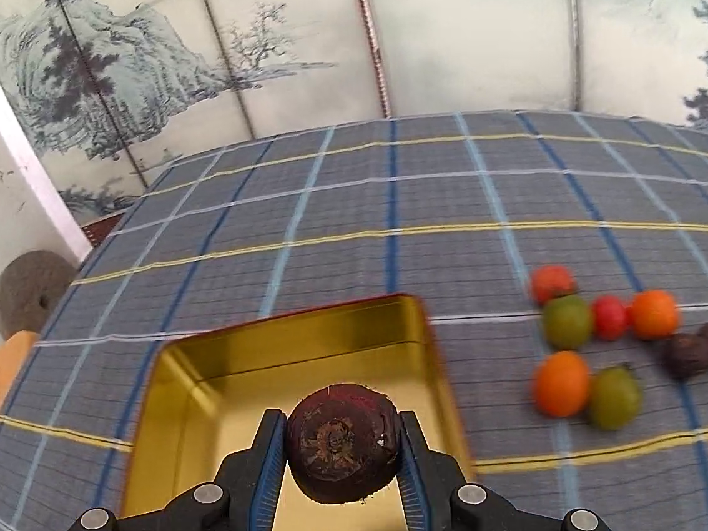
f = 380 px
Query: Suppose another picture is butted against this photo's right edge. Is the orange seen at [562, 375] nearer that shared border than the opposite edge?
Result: yes
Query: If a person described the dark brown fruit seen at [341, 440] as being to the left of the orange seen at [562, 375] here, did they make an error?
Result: no
